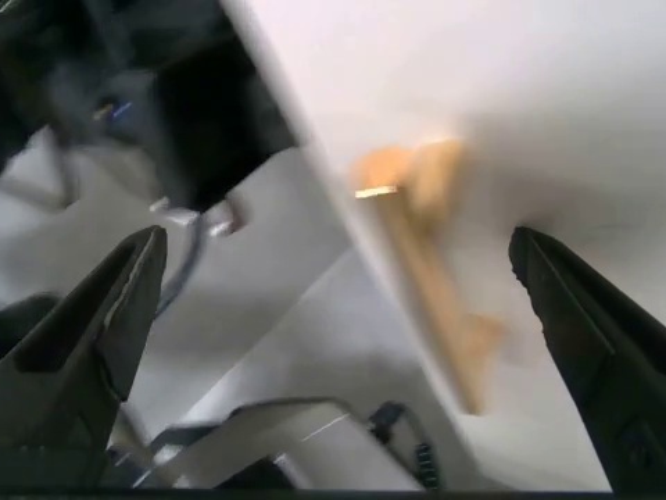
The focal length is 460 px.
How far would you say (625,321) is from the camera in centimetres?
9.0

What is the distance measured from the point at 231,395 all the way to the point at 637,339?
2.885 feet

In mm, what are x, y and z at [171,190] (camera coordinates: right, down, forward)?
(-55, -20, 152)

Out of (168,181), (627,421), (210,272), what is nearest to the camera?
(627,421)

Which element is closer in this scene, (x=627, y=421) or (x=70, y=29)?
(x=627, y=421)

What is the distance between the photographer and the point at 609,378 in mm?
87

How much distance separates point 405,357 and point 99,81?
2.287ft

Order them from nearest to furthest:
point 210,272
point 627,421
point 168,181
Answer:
point 627,421
point 168,181
point 210,272

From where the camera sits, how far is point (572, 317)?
9.9 centimetres

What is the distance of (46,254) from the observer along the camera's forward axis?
1.888 ft

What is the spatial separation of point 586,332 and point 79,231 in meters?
0.628

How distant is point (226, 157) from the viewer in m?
0.160

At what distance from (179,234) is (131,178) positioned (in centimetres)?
12.7

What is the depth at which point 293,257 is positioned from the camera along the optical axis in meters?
0.853

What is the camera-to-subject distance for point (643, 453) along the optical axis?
0.080m

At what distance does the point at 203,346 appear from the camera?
0.828 m

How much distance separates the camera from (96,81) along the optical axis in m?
0.175

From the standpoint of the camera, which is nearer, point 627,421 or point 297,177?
point 627,421

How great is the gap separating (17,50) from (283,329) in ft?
2.555

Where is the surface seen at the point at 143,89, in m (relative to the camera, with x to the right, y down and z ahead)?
(-0.058, -0.049, 0.136)

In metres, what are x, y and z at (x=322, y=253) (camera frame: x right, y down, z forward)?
(-0.022, 0.007, 0.893)

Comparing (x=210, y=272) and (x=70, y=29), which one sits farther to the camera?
(x=210, y=272)

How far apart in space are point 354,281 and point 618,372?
32.32 inches
